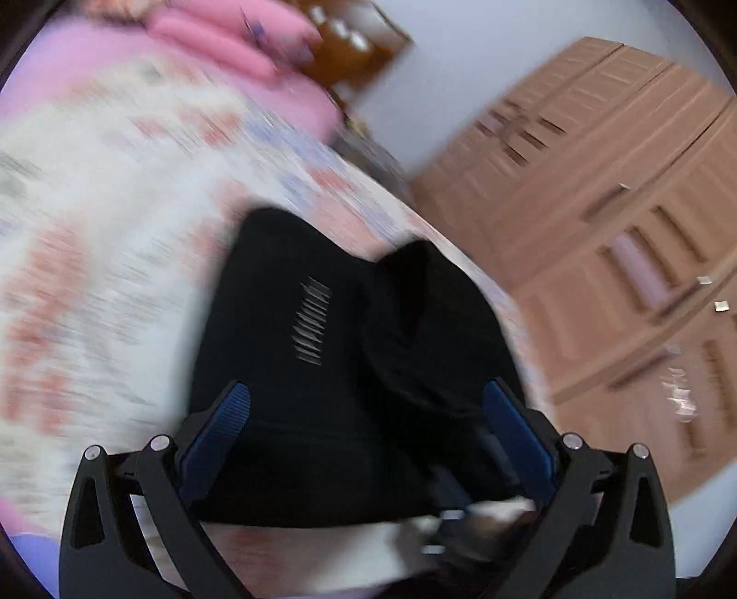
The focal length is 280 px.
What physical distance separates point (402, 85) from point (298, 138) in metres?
1.365

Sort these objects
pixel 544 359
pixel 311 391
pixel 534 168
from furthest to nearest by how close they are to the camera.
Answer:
pixel 534 168 → pixel 544 359 → pixel 311 391

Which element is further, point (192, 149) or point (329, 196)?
point (329, 196)

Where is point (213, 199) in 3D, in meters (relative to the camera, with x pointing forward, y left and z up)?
(0.225, 0.143, 0.096)

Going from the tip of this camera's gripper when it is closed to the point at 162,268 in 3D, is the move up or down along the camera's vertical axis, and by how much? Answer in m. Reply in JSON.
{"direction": "up", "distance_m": 0.059}

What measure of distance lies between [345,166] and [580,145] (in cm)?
97.5

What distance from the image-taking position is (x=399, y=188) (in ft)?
4.597

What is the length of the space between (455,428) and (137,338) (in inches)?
8.37

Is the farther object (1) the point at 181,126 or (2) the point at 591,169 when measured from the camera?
(2) the point at 591,169

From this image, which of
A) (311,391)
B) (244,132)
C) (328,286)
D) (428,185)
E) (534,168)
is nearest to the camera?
(311,391)

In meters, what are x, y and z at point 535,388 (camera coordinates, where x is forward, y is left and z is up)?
(0.546, -0.383, -0.194)

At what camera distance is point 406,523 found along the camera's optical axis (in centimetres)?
17.5

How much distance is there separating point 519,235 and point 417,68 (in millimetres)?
1180

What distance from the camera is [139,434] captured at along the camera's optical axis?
10.3cm

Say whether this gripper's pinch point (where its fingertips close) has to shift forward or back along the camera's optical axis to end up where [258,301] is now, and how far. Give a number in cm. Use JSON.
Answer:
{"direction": "forward", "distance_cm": 4.8}

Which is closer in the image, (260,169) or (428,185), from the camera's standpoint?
(260,169)

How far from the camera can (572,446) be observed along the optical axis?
2.25 inches

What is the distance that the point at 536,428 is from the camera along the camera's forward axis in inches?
2.72

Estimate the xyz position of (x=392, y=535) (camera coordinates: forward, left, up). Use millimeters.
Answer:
(162, -19, -176)

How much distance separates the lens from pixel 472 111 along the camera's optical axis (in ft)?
4.506

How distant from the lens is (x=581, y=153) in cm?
72.4

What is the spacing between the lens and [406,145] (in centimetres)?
159.7

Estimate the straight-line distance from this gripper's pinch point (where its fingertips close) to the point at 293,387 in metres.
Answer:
0.060

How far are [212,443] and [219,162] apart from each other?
0.944ft

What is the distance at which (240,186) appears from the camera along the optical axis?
257 millimetres

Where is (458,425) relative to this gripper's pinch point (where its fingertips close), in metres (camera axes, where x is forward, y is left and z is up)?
(0.042, -0.062, -0.048)

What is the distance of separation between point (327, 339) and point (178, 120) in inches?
12.92
